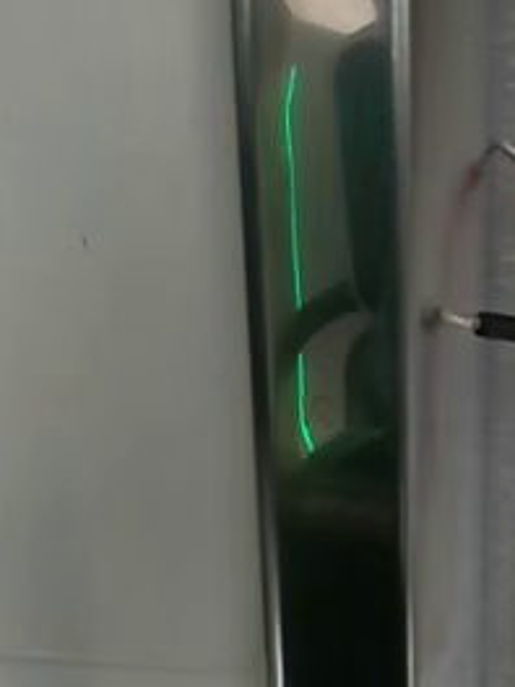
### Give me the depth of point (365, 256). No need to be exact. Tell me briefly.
7 centimeters, roughly.

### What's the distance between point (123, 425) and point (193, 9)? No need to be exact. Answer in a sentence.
The distance is about 4 centimeters.

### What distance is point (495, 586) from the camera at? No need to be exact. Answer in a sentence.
Its depth is about 10 centimeters.

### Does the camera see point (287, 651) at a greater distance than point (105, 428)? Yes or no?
no

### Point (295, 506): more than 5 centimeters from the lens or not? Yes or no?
yes

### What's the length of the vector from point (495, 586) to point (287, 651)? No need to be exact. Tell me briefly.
About 3 centimeters apart.

